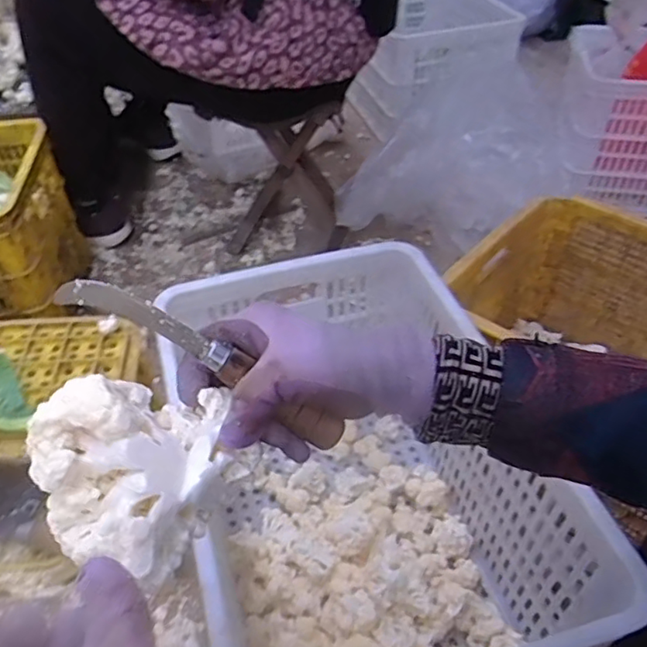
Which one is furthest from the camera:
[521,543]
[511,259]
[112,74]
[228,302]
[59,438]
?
[112,74]

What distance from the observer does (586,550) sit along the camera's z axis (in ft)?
1.801

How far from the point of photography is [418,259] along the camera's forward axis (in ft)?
2.639

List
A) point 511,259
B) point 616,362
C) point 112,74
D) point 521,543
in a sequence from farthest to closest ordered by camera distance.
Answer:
1. point 112,74
2. point 511,259
3. point 521,543
4. point 616,362

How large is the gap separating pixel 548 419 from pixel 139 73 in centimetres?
98.4

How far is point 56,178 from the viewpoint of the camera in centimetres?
121.2

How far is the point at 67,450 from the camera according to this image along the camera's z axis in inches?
11.51

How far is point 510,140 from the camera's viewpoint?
128.6 centimetres

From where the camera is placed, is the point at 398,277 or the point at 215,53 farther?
the point at 215,53

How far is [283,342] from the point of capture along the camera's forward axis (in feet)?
1.079

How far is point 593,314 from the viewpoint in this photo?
1.059 meters

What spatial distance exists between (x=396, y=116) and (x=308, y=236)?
580mm

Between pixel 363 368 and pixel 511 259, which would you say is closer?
pixel 363 368

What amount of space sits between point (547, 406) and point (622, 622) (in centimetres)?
27.4

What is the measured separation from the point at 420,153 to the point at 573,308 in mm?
427

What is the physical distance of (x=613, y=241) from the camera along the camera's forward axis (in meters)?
0.966

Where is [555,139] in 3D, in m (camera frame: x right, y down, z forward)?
(0.525, -0.414, 1.400)

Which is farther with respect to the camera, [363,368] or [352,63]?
[352,63]

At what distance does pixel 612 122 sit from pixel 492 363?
1264 millimetres

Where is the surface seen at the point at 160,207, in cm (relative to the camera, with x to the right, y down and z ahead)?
(-42.0, -29.6, 153.0)

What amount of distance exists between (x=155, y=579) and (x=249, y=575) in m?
0.495

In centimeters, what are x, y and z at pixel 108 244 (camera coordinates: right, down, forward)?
(-50.7, -18.4, 139.1)

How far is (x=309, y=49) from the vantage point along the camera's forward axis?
3.329ft
